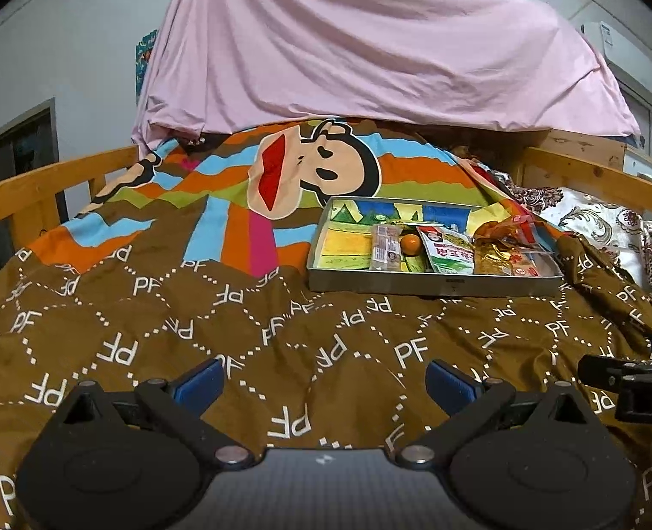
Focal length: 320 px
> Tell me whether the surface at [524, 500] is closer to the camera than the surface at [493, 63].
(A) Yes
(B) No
(A)
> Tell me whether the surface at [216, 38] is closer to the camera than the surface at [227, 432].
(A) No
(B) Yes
(A)
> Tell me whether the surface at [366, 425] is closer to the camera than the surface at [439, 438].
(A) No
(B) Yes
(A)
